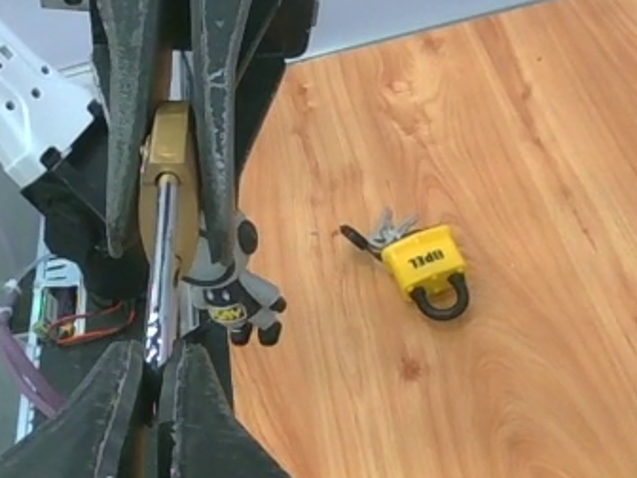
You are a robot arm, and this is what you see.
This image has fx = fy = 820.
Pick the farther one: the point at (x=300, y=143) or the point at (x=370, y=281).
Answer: The point at (x=300, y=143).
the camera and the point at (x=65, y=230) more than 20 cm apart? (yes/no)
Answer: yes
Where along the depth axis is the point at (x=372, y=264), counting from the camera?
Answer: 59.3 cm or so.
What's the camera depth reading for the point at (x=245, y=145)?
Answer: 20.4 cm, roughly.
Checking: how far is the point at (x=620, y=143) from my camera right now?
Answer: The point at (x=620, y=143) sits about 63.5 cm away.
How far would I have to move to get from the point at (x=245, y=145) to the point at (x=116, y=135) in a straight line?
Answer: Best guess: 4.1 cm.
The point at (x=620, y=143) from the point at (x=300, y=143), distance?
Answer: roughly 23.9 cm
